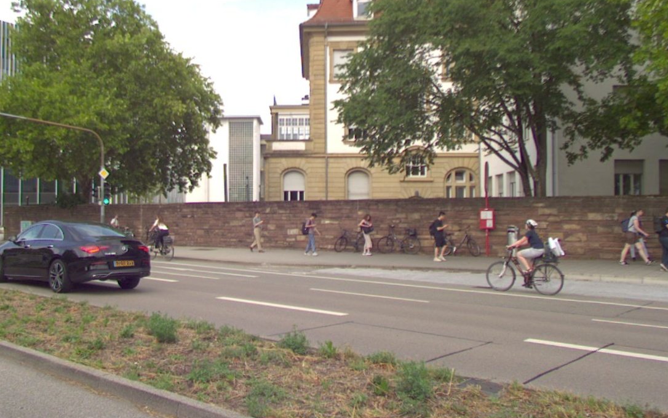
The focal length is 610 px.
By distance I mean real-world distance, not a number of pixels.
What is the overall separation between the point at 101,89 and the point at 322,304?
27282mm

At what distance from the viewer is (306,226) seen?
82.3ft

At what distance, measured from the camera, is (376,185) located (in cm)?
4461

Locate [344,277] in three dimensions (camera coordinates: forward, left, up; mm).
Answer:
(18813, -255, -2019)

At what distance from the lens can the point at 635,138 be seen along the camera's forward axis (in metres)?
26.8

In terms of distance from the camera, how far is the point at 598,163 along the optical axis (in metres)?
31.3

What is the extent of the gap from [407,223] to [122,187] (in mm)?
18975

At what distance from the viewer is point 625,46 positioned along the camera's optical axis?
1977 cm

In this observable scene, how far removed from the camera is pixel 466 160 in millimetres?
44908

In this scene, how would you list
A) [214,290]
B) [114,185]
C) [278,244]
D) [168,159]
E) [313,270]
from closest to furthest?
[214,290]
[313,270]
[278,244]
[114,185]
[168,159]

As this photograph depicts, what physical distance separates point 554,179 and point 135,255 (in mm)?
24808

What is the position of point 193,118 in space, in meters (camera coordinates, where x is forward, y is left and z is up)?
(35.85, 8.42, 5.25)

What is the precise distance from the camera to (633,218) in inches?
823

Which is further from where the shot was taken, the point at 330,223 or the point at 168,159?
the point at 168,159

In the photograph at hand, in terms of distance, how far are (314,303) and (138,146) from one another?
31.9m

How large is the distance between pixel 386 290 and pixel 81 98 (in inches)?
982

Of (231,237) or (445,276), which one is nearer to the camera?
(445,276)

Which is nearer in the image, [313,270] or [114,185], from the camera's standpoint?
[313,270]

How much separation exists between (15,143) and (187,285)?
2087 cm

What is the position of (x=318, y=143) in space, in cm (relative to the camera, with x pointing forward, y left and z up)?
(4450, 120, 460)

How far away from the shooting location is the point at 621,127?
905 inches

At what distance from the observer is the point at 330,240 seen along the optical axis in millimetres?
27606

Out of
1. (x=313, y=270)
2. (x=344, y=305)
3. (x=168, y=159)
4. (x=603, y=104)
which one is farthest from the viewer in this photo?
(x=168, y=159)
